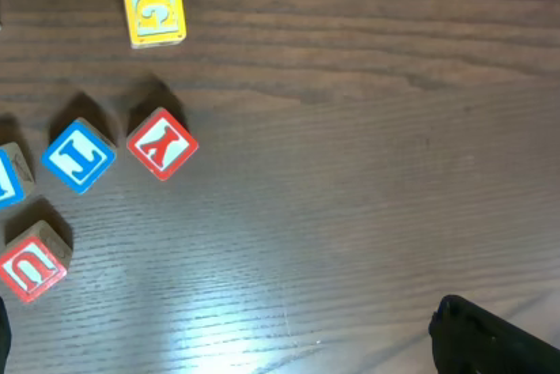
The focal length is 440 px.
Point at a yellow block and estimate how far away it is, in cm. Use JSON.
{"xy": [154, 2], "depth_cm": 23.5}
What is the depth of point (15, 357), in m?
0.285
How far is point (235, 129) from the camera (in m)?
0.287
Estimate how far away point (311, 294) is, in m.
0.319
